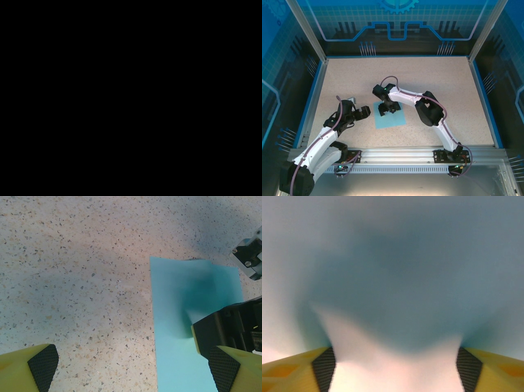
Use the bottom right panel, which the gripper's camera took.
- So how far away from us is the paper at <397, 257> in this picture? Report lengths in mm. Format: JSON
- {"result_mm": 68}
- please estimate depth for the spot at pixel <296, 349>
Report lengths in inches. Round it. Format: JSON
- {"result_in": 4}
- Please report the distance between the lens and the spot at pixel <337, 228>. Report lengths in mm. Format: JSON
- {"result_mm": 64}
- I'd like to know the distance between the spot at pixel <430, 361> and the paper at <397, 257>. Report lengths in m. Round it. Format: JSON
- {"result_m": 0.06}
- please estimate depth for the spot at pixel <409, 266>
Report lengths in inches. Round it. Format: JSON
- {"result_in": 3}
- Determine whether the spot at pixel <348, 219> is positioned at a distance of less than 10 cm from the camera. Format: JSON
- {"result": true}
